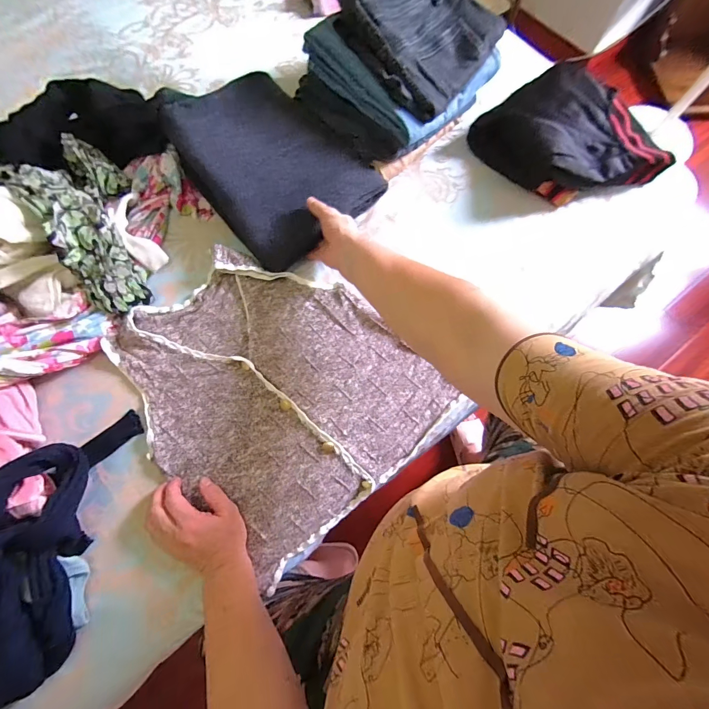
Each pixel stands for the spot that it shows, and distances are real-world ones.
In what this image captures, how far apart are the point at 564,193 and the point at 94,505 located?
36.10 inches

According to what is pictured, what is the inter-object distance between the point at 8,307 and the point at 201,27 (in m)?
0.73

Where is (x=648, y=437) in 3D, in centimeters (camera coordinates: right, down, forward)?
(16.4, 4.6, 19.0)

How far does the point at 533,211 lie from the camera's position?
2.040 ft

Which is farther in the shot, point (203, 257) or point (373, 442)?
point (203, 257)

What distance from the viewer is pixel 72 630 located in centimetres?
43.6

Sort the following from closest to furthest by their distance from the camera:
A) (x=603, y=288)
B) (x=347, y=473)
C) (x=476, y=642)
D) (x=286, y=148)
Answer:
1. (x=476, y=642)
2. (x=347, y=473)
3. (x=286, y=148)
4. (x=603, y=288)

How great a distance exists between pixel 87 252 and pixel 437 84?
62.2 cm

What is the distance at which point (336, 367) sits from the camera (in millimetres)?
534

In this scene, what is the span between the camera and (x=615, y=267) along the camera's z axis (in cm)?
67.5

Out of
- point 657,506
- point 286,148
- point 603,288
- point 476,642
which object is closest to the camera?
point 657,506

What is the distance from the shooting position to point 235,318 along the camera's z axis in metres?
0.56

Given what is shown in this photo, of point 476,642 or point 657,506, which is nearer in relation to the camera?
point 657,506

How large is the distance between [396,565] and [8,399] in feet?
1.92

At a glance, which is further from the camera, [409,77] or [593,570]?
[409,77]

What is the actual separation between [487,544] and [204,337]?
1.574ft

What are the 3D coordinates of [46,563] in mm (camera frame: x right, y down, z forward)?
(-388, 263, 430)

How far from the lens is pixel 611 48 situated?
4.908 ft

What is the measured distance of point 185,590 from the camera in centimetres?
47.2

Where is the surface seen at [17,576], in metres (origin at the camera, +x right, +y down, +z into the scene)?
(-0.408, 0.270, 0.414)

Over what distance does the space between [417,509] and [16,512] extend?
474 mm

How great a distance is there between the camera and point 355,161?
0.60m

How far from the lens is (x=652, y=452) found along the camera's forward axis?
18.6 centimetres
